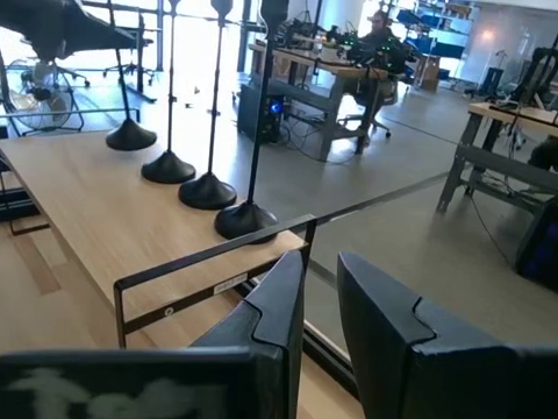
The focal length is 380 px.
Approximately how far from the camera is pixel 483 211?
2951mm

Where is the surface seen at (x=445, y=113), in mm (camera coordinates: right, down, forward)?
(2143, -1231, 4752)

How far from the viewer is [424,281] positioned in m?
2.06

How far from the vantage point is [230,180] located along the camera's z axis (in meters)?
2.85

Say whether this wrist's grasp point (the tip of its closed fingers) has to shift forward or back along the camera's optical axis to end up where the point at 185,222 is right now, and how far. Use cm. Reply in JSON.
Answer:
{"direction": "forward", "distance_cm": 28.9}

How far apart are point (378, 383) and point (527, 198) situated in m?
2.92

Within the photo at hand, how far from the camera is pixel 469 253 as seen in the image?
2.38 m

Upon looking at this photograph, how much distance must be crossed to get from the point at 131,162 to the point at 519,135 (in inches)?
139.87

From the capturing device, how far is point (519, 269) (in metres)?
2.24

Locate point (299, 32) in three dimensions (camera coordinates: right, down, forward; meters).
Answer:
(0.185, -1.592, 3.365)

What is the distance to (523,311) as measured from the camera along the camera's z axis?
192.7 cm

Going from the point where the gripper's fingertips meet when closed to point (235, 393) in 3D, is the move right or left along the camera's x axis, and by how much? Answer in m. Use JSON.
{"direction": "left", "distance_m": 0.018}

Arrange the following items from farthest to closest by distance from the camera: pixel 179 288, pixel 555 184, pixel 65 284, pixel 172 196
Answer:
1. pixel 555 184
2. pixel 65 284
3. pixel 172 196
4. pixel 179 288

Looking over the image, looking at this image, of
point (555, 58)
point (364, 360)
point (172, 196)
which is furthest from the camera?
point (555, 58)

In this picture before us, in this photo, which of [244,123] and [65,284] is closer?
[65,284]

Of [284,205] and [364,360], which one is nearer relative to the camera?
[364,360]

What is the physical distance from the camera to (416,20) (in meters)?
3.92

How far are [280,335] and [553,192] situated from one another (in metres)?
2.73

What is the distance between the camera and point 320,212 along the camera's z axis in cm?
258.9

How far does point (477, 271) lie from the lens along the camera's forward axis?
2201 millimetres

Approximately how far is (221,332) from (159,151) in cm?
52.8

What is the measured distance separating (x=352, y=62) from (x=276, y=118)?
2.816ft

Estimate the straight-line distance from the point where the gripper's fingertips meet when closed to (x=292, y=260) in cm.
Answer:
1.6

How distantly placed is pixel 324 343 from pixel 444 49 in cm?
455.5

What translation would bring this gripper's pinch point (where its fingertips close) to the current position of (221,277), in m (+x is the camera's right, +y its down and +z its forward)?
(-0.064, 0.041, 0.222)

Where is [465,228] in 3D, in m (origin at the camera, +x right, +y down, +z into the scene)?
(1.340, 0.137, 2.659)

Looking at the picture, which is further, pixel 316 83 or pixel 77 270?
pixel 316 83
